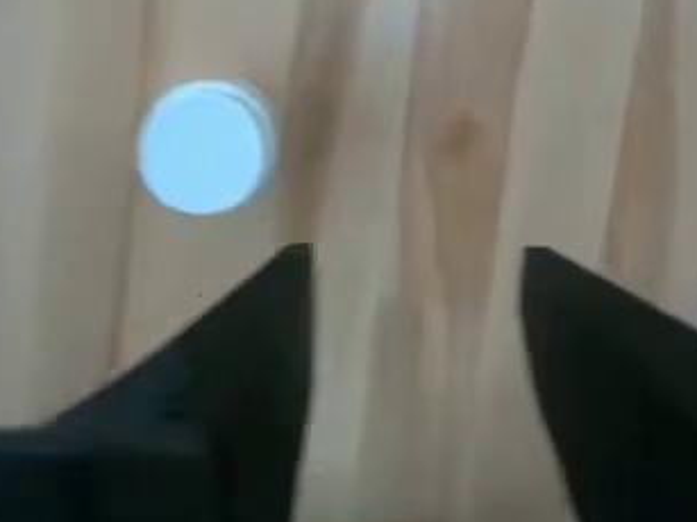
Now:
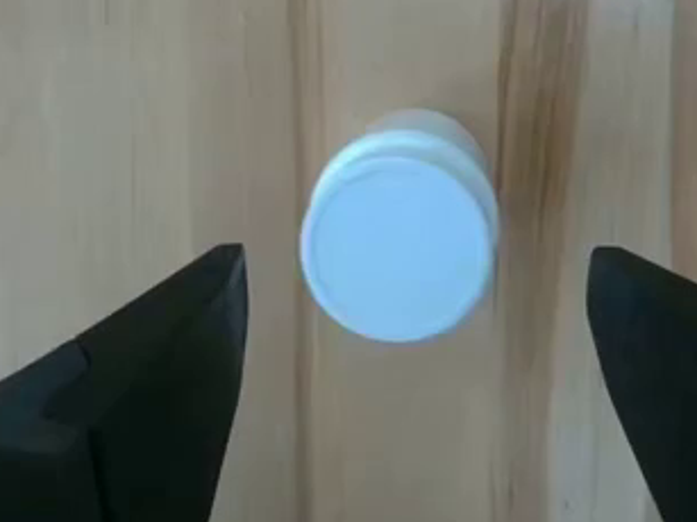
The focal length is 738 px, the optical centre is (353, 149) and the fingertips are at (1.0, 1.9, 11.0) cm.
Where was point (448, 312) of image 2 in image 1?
[234, 197]
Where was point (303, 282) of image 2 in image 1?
[136, 174]
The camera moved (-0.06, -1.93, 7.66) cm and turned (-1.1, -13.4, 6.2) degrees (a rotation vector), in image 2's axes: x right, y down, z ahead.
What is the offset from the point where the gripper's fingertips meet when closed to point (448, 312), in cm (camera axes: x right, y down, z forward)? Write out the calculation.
Same point in image 1: (234, 197)
Lens distortion: small
Without the rotation = (234, 197) rotated by (1.1, 13.4, -6.2) degrees = (412, 185)
Disparity in y = 185 - 312 = -127 px
Pixels from centre = 185 - 149 = 36 px
Depth = (focal length · move down - pixels from centre · move ahead) / disparity = (738 · (-1.93) - 36 · 7.66) / (-127) = (-1424.34 - 275.76) / (-127) = -1700.1 / (-127) = 13.4 cm
Right of the camera = (x - centre x) · depth / focal length = (448 - 353) · 13.4 / 738 = 1.7 cm
Down from the camera = (y - centre y) · depth / focal length = (312 - 149) · 13.4 / 738 = 3.0 cm
From the fingertips = (right, down, depth) - fingertips = (1.7, 3.0, 13.4) - (1.0, 1.9, 11.0) = (0.7, 1.1, 2.4) cm
Is that point where the fingertips would close? no
